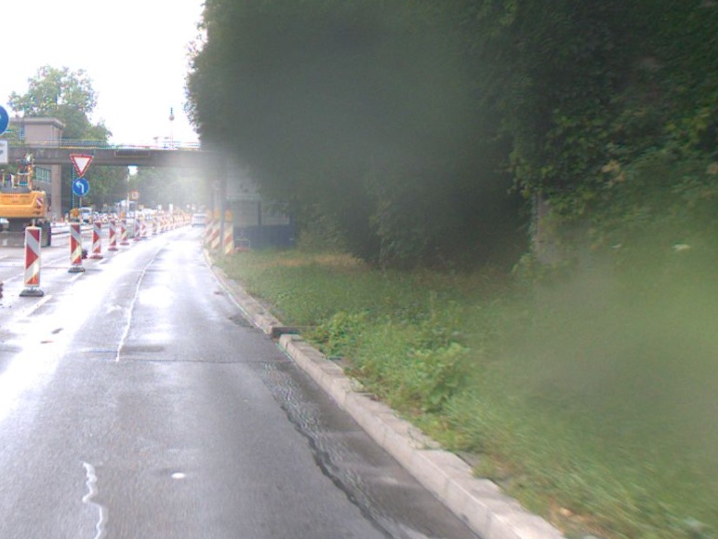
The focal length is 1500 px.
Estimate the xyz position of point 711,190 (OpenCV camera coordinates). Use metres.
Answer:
(3.29, -0.71, 14.60)

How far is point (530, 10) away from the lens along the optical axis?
15890mm

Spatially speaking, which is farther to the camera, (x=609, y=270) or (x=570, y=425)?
(x=609, y=270)

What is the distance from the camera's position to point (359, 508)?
26.2 feet

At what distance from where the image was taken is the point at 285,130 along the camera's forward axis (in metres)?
27.8

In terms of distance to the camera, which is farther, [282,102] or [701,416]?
[282,102]

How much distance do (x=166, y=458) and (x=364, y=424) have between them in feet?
7.36

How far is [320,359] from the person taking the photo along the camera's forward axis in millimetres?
14883

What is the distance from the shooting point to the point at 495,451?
8.49 metres

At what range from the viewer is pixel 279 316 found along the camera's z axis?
68.3 feet

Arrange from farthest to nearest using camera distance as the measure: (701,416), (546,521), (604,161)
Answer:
1. (604,161)
2. (701,416)
3. (546,521)

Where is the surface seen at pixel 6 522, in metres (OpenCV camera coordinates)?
(-1.75, 1.21, 7.40)

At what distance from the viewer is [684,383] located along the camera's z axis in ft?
30.6

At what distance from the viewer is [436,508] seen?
8032mm

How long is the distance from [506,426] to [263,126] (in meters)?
21.1

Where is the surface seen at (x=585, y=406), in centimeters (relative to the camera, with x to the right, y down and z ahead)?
(131, 76, 907)

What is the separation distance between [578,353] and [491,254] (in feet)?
59.4

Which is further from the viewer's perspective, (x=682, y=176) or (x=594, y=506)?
(x=682, y=176)

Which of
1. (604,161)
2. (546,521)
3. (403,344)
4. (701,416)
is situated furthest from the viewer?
(604,161)

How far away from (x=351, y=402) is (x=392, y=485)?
3677 mm

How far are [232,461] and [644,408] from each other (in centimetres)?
250

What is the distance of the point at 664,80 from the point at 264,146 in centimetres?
1345

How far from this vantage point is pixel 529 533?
22.7 ft
